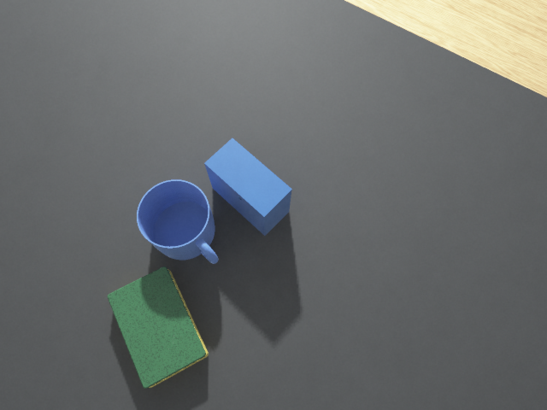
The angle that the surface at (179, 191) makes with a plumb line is 1 deg.
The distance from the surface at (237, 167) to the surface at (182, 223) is 0.112 meters.
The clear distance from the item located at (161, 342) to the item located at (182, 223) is 0.014 meters.
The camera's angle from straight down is 21 deg.
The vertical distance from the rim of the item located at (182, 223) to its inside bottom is 0.063 meters.
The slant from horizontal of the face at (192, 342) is 0 deg.
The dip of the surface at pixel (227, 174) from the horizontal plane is 0 deg.
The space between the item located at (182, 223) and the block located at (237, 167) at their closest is 0.024 meters.
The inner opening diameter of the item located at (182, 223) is 0.079 meters.
